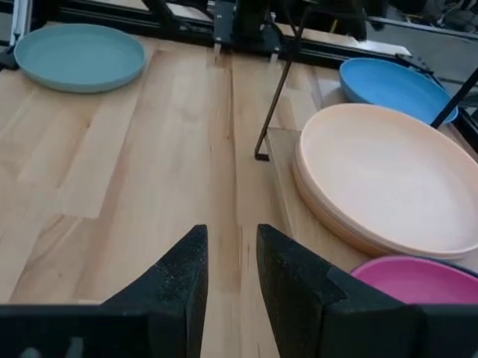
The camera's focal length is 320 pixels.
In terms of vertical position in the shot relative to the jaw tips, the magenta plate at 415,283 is further down.
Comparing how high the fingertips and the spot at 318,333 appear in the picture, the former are higher.
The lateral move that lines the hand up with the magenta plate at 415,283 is 15 centimetres to the right.
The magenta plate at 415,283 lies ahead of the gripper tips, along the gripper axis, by 10 centimetres.
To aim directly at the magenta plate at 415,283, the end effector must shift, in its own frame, down.
